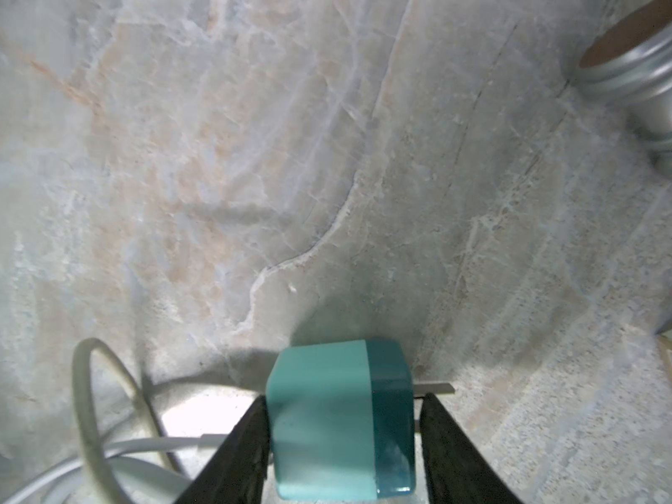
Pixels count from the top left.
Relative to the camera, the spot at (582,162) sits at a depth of 9.6 centimetres.
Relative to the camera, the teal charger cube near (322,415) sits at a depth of 8.4 centimetres.
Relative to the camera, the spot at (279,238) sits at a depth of 10.5 centimetres.
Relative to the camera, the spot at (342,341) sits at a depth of 10.9 centimetres.
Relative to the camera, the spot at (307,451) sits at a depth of 8.4 centimetres.
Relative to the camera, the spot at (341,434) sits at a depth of 8.4 centimetres.
